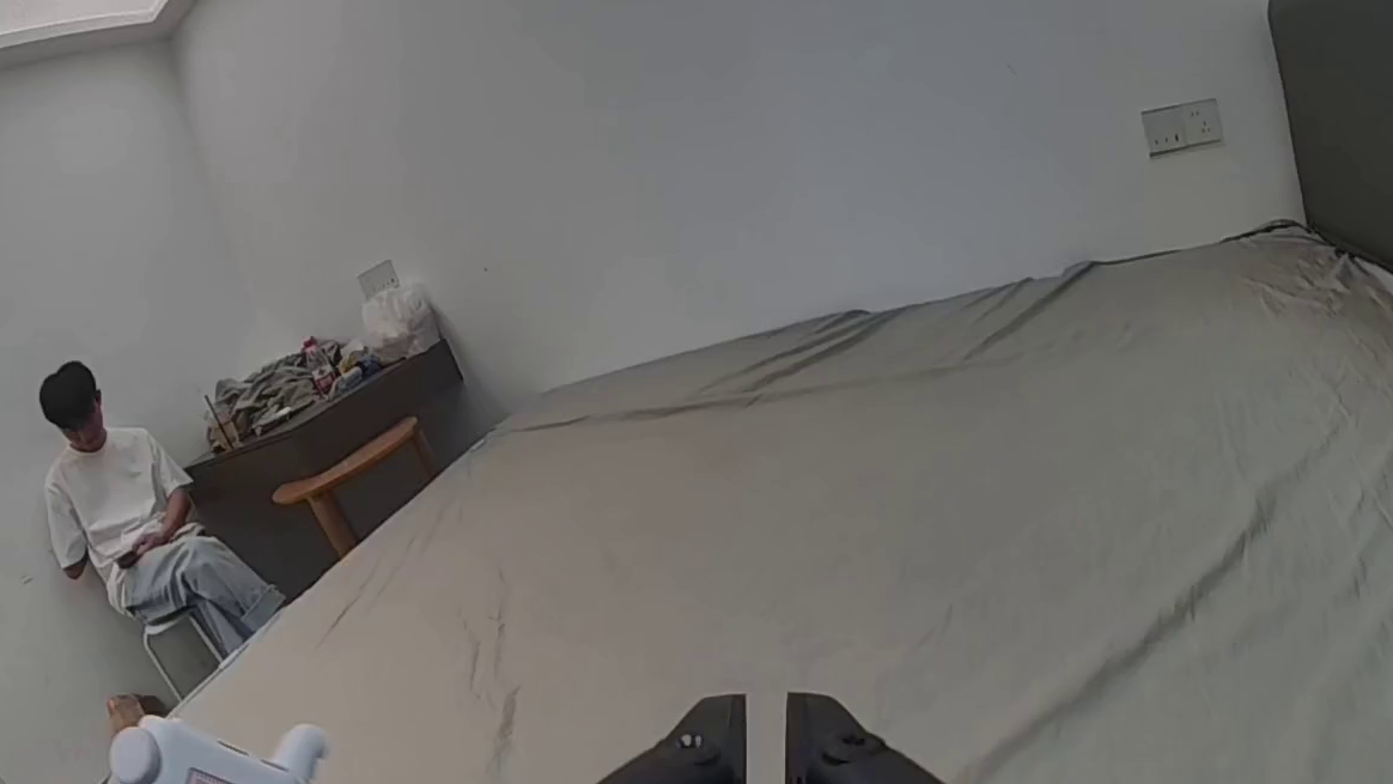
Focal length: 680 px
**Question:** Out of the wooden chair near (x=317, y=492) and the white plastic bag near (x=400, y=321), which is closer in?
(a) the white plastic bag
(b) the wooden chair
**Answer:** b

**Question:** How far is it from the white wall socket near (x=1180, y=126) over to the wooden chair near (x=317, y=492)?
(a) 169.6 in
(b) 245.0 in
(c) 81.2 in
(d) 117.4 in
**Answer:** c

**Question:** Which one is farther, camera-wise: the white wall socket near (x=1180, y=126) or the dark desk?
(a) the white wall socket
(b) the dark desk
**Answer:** b

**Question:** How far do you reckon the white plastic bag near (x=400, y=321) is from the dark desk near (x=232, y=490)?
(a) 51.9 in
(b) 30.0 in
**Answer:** b

